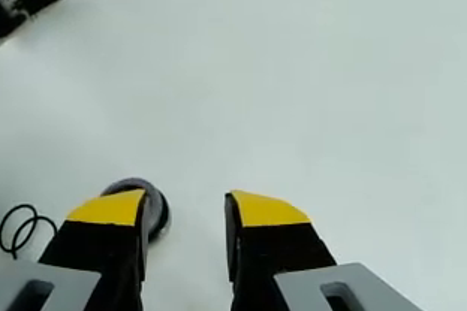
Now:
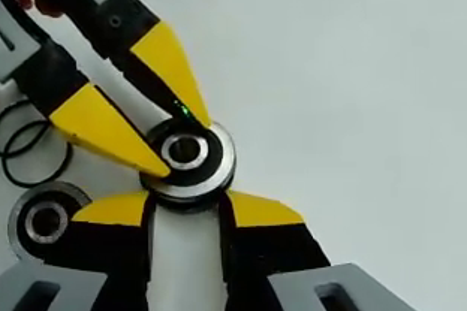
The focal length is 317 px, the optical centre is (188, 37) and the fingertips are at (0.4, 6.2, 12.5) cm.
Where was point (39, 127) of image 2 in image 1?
[33, 221]
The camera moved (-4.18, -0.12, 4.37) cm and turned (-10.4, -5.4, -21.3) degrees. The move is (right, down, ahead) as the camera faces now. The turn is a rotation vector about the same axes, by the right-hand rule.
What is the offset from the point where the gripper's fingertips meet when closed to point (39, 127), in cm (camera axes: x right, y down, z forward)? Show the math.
In image 1: (33, 221)
Lens distortion: too large to triangulate
Depth ≈ 16.3 cm
Right of the camera ≈ -8.5 cm
Down from the camera ≈ 5.2 cm
From the fingertips = (right, down, depth) − fingertips = (-8.5, 5.2, 16.3) − (0.4, 6.2, 12.5) = (-8.9, -1.0, 3.8) cm
Between the fingers? no
